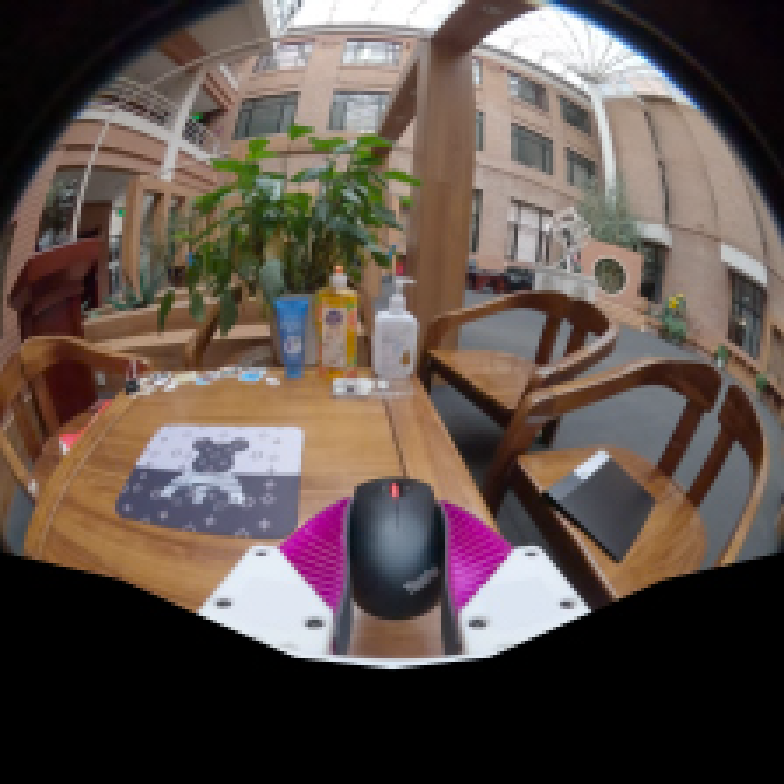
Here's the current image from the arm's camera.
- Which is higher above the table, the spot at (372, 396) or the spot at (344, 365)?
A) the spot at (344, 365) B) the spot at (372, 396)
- A
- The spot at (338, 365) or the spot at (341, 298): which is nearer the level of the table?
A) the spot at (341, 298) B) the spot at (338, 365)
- B
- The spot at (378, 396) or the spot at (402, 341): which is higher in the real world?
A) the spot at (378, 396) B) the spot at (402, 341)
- B
